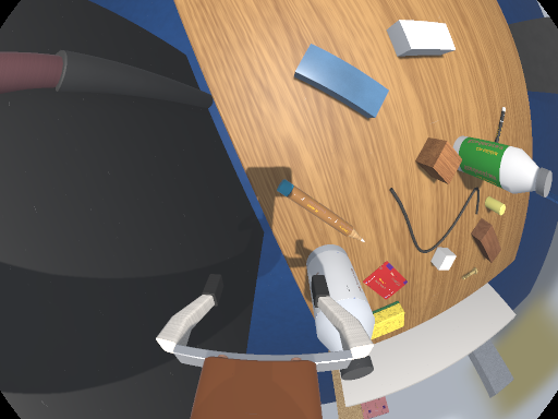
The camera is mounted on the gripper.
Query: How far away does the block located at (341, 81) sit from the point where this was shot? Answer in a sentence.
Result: I'd say 181 millimetres.
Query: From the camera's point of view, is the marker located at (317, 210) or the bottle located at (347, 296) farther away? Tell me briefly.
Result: The marker, I'd say.
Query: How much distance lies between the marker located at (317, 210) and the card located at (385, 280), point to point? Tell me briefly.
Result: Around 195 millimetres.
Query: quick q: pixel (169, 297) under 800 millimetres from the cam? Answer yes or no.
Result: Yes
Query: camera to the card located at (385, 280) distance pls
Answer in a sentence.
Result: It's about 310 millimetres away.
